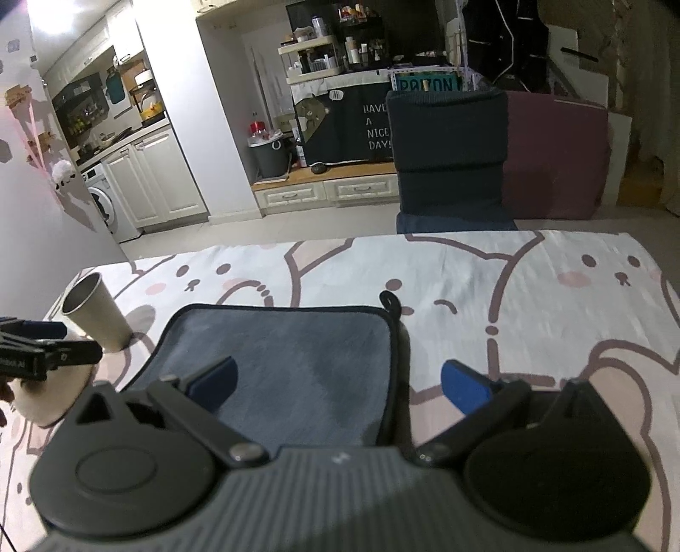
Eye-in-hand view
In this picture, how far from the camera is pixel <95, 114>? I need it in m. Answer: 2.04
Let me check the distance from pixel <176, 297> to pixel <106, 391>. I need it in m. Answer: 0.41
What distance separates pixel <111, 109> from the camera? I need it in m. Answer: 2.05
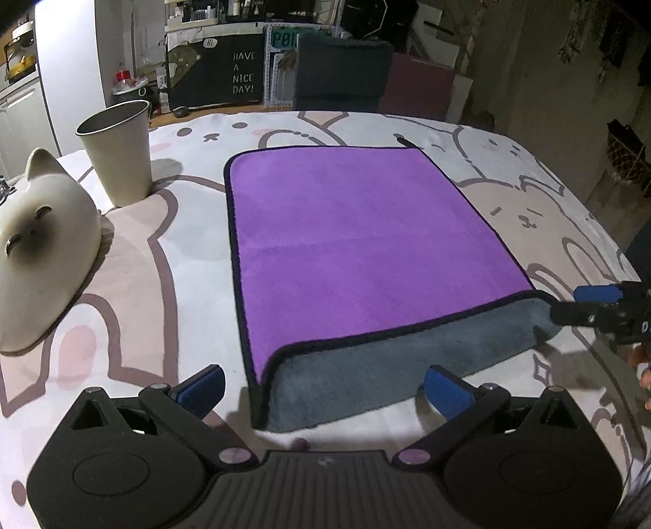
In this picture, how far from the camera is pixel <548, 465>? I need it in m. Answer: 0.05
Let me check the distance from pixel <292, 151> to pixel <548, 465>. I need it in m. Answer: 0.40
What distance separates pixel <401, 340> from the camera? I need it in m. Answer: 0.21
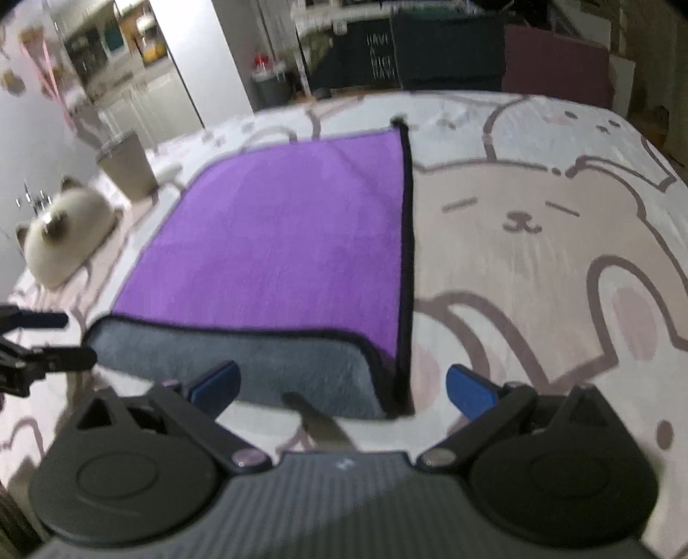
In this picture, how far from the camera is pixel <330, 231>? I need it in m. Answer: 0.27
Let me check the distance from pixel <320, 520> to pixel <316, 307>. I need it in m. Answer: 0.19
What distance separates pixel <167, 309> from the camera? I need it in m. Answer: 0.25
